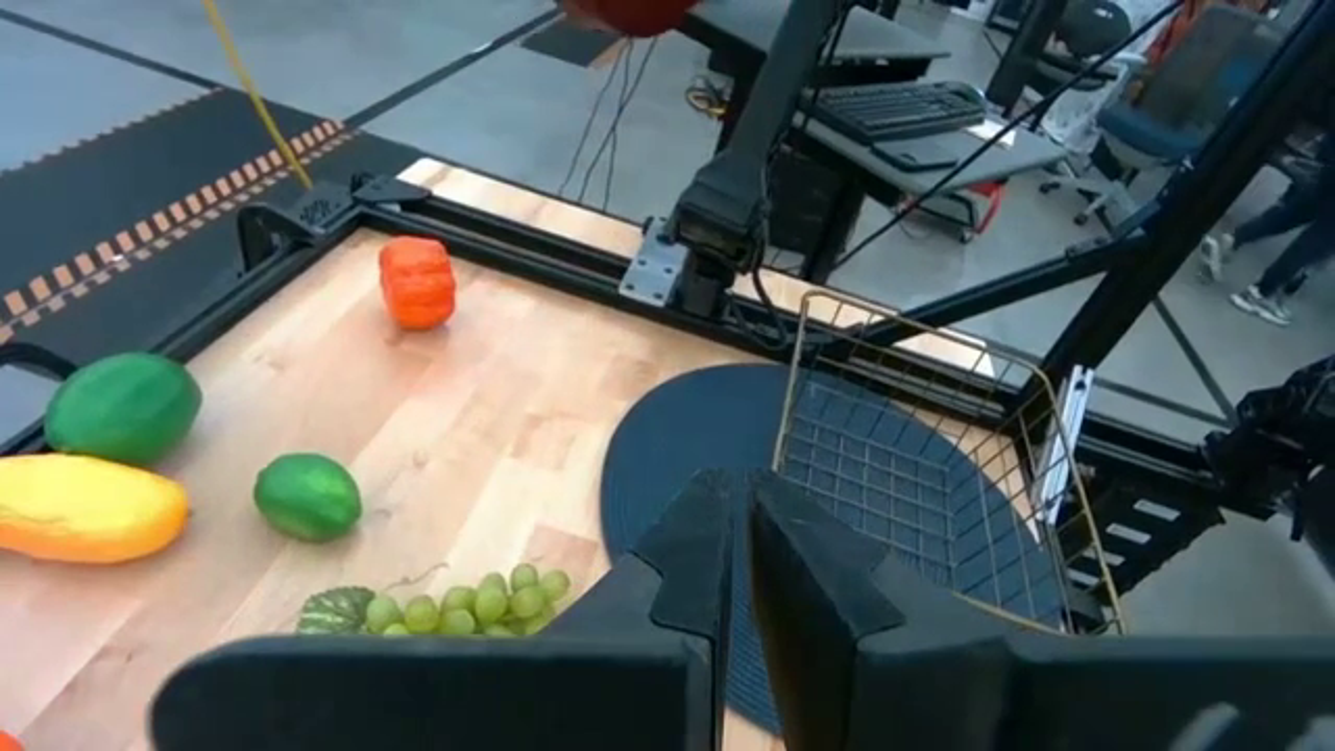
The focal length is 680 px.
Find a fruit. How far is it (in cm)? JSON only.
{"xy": [122, 409], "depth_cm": 40.8}
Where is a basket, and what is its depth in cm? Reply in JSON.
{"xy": [948, 478], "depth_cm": 62.4}
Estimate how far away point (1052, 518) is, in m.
0.612
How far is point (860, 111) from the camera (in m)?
1.119
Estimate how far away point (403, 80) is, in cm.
299.8
